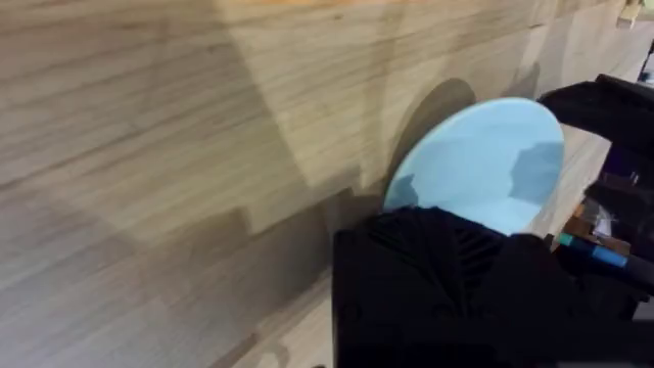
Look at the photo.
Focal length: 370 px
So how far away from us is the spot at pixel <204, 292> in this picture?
around 12.9 centimetres

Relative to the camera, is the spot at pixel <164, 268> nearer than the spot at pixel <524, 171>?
yes

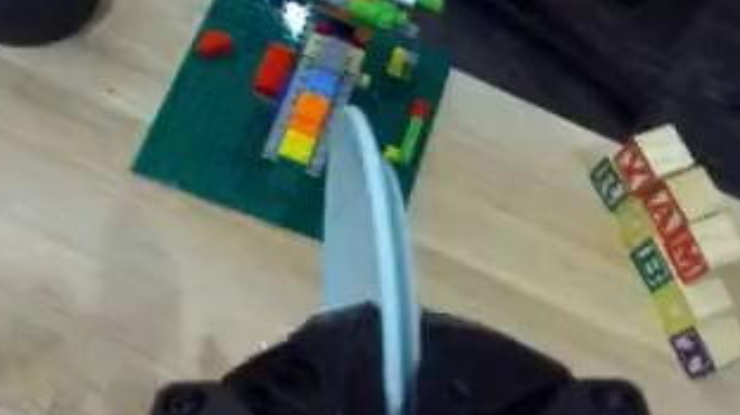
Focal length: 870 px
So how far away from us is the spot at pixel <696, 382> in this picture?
around 53.1 centimetres

